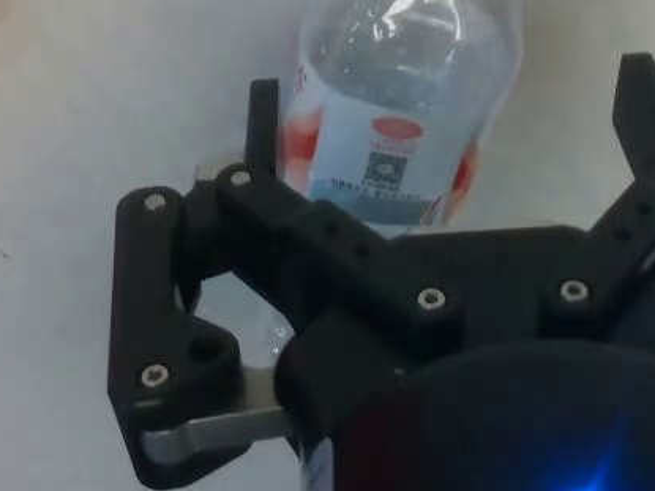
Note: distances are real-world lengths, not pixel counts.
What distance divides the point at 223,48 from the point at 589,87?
0.129 m

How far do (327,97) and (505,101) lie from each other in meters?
0.100

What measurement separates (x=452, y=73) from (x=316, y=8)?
0.047 metres

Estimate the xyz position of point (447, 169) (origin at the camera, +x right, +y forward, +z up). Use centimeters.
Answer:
(3.5, 27.8, 2.2)

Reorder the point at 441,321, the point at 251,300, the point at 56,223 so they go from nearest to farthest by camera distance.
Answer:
the point at 441,321, the point at 56,223, the point at 251,300

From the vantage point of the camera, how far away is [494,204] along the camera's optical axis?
0.383m

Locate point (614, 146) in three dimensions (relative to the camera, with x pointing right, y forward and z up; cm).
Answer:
(10.8, 35.9, 3.7)

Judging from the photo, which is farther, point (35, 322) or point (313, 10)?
point (35, 322)

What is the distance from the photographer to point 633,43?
12.73 inches

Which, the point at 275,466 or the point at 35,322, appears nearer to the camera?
the point at 35,322

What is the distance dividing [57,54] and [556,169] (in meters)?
0.188

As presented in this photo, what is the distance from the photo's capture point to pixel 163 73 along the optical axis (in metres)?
0.328

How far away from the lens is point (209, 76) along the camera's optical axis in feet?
1.083

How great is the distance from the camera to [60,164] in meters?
0.361

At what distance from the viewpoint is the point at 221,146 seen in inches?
13.96

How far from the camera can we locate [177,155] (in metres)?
0.359

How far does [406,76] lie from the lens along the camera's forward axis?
25.8 centimetres

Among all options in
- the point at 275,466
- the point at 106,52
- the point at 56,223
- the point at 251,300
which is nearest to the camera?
the point at 106,52

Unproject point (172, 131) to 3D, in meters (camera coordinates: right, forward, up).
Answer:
(-0.056, 0.349, 0.041)

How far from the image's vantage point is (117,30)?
315 mm

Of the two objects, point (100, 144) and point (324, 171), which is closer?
point (324, 171)

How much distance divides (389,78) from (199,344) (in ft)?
0.435

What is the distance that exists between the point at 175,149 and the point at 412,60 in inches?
5.04
